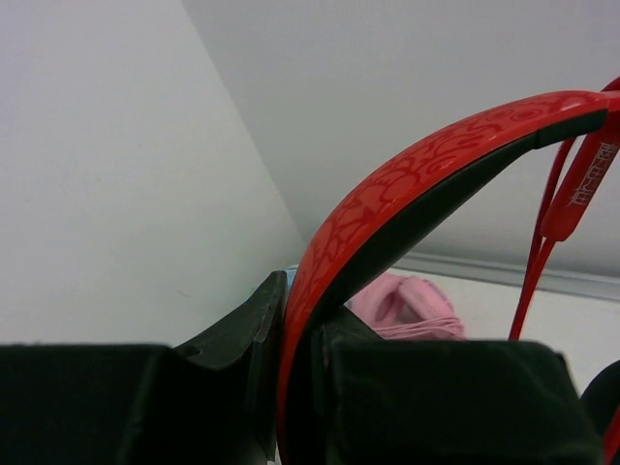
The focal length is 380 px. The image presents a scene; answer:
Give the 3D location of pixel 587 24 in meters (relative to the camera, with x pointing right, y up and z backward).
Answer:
(0.287, 0.222, -0.391)

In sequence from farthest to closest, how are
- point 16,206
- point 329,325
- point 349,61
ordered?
point 349,61 > point 16,206 > point 329,325

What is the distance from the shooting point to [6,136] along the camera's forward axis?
40.1 centimetres

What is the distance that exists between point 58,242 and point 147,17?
329 mm

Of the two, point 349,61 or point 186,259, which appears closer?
point 349,61

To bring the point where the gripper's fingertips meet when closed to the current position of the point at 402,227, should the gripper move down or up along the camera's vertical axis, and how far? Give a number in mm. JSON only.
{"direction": "up", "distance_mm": 19}

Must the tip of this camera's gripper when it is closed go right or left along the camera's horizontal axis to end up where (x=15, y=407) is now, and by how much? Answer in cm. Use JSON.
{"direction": "left", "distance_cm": 1.9}

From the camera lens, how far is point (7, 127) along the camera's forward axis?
40.1 cm

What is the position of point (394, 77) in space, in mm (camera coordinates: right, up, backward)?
(114, 223, -523)

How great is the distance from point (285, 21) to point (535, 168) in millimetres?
409

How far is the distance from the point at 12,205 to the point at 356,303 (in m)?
0.45

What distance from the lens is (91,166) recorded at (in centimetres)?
48.1

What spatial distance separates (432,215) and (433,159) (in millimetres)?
13

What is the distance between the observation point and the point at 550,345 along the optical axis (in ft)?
1.73

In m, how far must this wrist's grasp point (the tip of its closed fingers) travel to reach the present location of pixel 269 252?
0.67

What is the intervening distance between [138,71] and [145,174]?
14.2 centimetres

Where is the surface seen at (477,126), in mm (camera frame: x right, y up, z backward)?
(38, 26, -87)

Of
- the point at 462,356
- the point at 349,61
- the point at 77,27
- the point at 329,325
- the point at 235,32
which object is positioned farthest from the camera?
the point at 235,32

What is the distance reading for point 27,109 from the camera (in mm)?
414

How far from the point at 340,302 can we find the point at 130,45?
55.6 cm

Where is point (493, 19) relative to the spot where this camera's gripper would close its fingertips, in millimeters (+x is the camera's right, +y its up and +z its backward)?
(211, 263, -274)

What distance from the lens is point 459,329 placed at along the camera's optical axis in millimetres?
520

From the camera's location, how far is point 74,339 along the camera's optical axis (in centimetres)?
48.5

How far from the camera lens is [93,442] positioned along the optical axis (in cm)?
3.1

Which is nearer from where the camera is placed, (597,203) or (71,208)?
(71,208)

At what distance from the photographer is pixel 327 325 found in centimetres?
9.0

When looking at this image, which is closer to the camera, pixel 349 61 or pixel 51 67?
pixel 51 67
